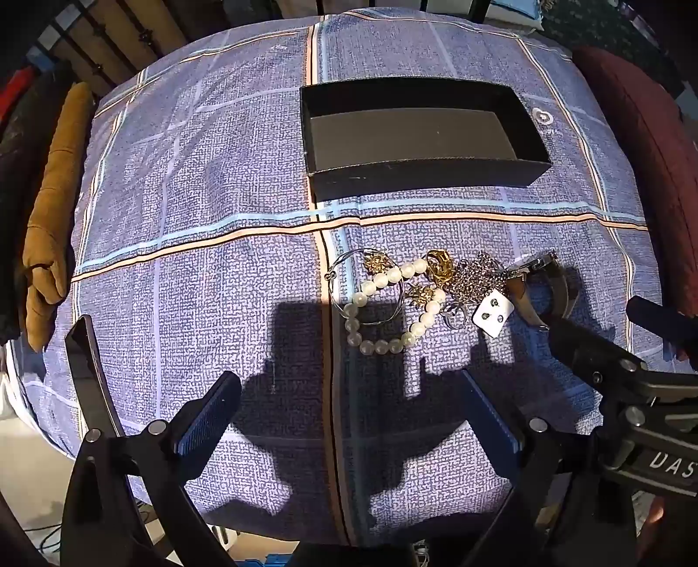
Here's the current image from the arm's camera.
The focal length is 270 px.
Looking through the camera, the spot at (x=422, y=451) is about 16.0 centimetres away.
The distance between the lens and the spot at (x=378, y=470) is 15.8 centimetres.
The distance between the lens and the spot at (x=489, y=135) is 20.4 centimetres.
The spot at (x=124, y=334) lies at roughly 18.3 centimetres from the camera.
